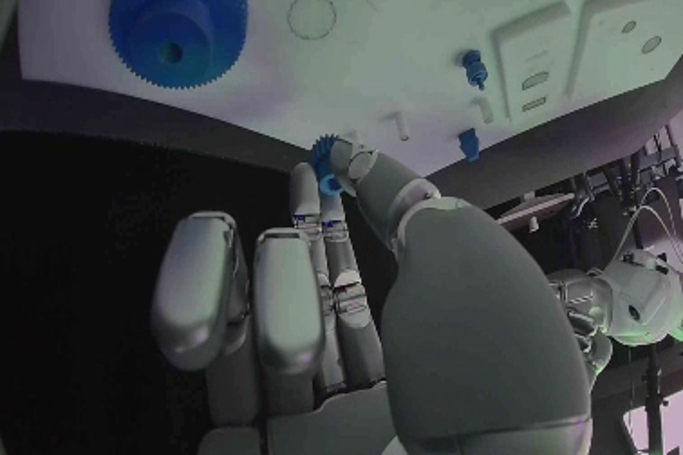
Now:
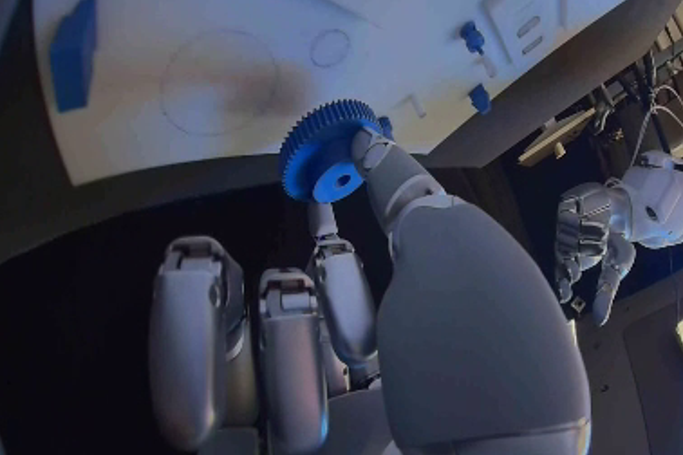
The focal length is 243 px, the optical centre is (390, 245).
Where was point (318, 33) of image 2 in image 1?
out of view
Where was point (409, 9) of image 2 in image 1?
[411, 4]
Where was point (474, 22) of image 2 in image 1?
[480, 52]
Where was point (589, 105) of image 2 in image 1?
[570, 189]
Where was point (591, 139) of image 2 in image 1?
[565, 223]
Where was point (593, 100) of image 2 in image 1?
[574, 185]
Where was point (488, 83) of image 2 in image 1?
[481, 130]
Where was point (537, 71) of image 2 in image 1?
[532, 135]
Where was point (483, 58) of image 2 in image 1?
[481, 98]
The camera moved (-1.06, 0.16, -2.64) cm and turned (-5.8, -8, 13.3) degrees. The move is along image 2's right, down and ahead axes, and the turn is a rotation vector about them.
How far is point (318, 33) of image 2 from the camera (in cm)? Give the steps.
Match in image 1: out of view, so can't triangulate
Depth ≈ 10.3 cm
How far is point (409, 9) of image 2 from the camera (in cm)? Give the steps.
Match in image 1: (411, 4)
Lens distortion: small
Corrected for the turn = (411, 4) rotated by (5.8, 8, -13.3) degrees = (383, -54)
Shift in y = -54 - 9 = -63 px
Pixels from centre = -54 - 245 = -299 px
Depth = (focal length * move down - pixels from centre * move ahead) / shift = (243 * 0.16 - (-299) * (-2.64)) / (-63) = (38.88 - 789.36) / (-63) = -750.48 / (-63) = 11.9 cm
